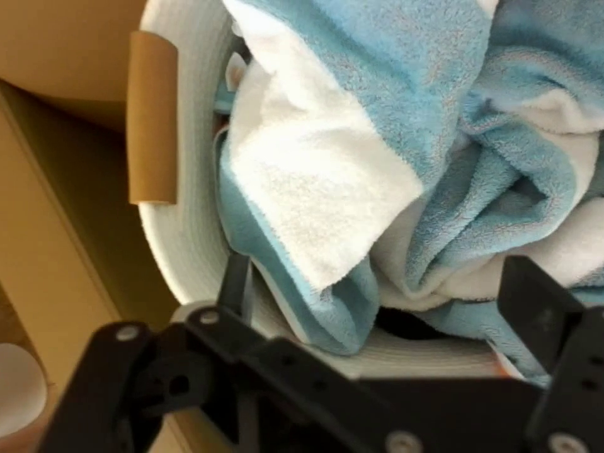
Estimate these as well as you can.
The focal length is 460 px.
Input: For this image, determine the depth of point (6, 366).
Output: About 113.8 centimeters.
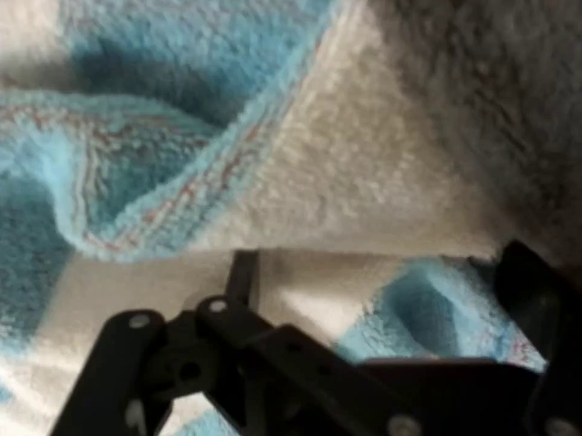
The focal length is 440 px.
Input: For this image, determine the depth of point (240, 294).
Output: About 12.7 centimeters.
